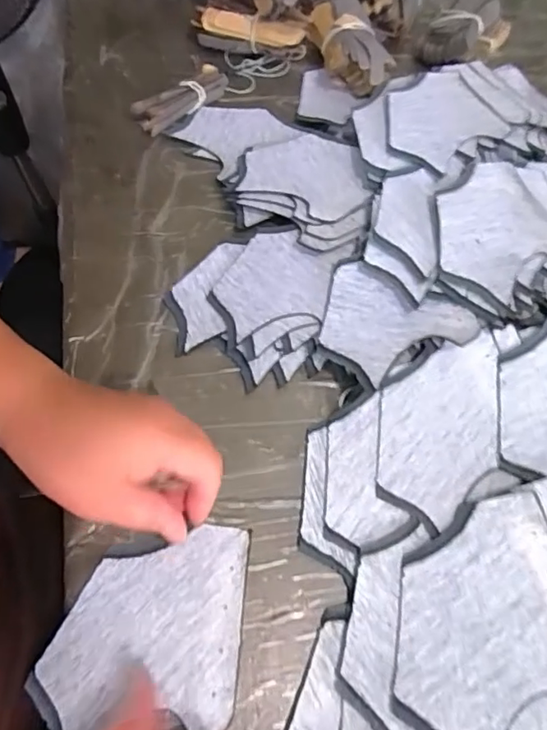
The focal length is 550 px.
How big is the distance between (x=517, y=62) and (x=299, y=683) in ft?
1.972

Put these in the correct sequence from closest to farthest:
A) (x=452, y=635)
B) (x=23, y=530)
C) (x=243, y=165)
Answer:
(x=452, y=635) → (x=23, y=530) → (x=243, y=165)

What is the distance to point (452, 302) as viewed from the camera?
0.406 meters

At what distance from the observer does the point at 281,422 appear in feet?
1.308

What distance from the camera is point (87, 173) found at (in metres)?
0.451

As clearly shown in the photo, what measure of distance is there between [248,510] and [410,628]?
0.112m

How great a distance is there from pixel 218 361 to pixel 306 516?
12.1cm

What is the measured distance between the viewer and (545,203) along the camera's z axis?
1.486ft

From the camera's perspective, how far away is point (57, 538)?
39.5cm

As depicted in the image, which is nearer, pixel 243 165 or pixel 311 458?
pixel 311 458

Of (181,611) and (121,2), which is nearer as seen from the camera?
(181,611)

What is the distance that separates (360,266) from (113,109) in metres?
0.279

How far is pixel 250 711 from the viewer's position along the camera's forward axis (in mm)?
335

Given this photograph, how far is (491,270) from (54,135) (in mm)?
691

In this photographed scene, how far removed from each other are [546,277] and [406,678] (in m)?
0.287

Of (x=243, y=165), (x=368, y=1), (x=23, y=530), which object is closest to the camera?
(x=23, y=530)

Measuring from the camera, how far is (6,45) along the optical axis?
26.38 inches

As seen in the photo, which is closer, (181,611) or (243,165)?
(181,611)

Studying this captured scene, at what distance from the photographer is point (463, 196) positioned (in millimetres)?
430

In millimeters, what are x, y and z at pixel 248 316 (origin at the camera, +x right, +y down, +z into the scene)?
(-20, -41, 415)

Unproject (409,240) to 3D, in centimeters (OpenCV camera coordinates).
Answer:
(10.2, -9.9, 41.8)

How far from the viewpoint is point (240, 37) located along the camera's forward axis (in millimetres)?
505

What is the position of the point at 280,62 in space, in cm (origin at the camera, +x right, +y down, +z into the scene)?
(0.6, -31.3, 53.0)
